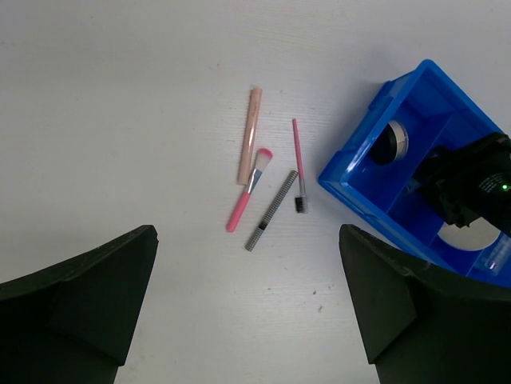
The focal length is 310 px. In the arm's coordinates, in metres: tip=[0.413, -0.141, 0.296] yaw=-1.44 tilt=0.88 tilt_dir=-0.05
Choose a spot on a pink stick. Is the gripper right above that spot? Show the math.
Pink stick: pixel (295, 124)
Where the gripper would land: (209, 202)
Gap right in the image ≈ 0.121 m
Gap up in the image ≈ 0.108 m
Image right, in the arm's axes = (cos(yaw), sin(yaw)) = (cos(-1.44), sin(-1.44)) = (0.130, -0.991)
Image up, in the arm's axes = (-sin(yaw), cos(yaw)) = (0.991, 0.130)
Move = gap right × image right + gap up × image up = 0.121 × (0.130, -0.991) + 0.108 × (0.991, 0.130) = (0.123, -0.106) m
Target = tip + move = (0.413, -0.141) + (0.123, -0.106) = (0.536, -0.247) m
Length of the move = √(0.123² + (-0.106)²) = 0.162 m
Lined up (within 0.02 m)? 0.162 ≥ 0.02, so no
